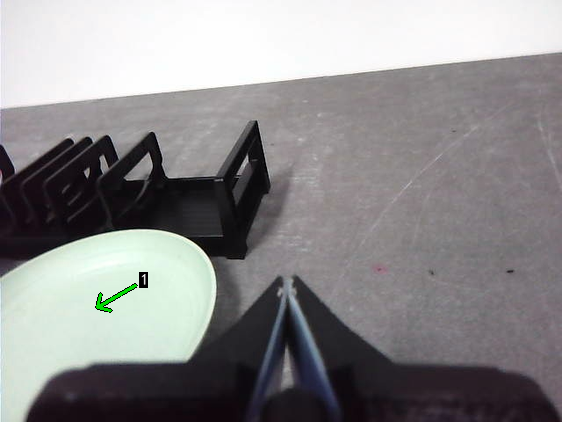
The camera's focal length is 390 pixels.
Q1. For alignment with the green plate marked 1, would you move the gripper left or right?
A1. Left.

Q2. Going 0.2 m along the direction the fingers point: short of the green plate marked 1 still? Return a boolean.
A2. False

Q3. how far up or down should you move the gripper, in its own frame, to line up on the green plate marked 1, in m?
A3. Down: 0.11 m.

